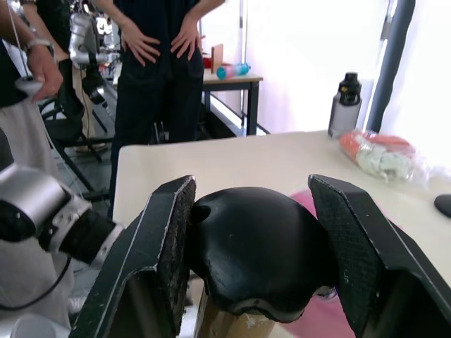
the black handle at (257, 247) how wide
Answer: about 4.1 cm
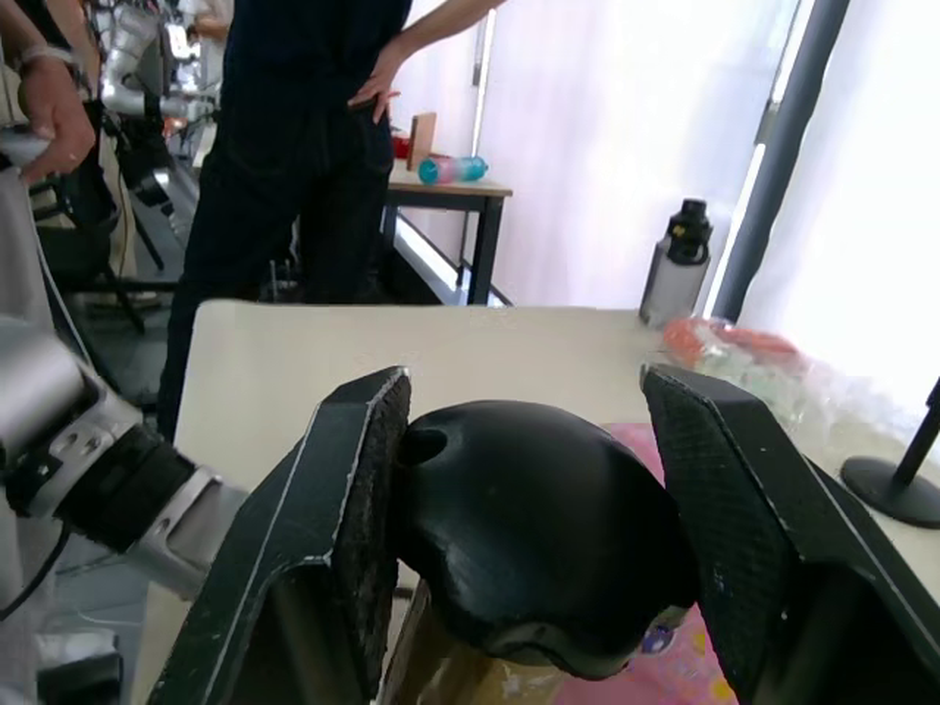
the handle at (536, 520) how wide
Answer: about 4.2 cm
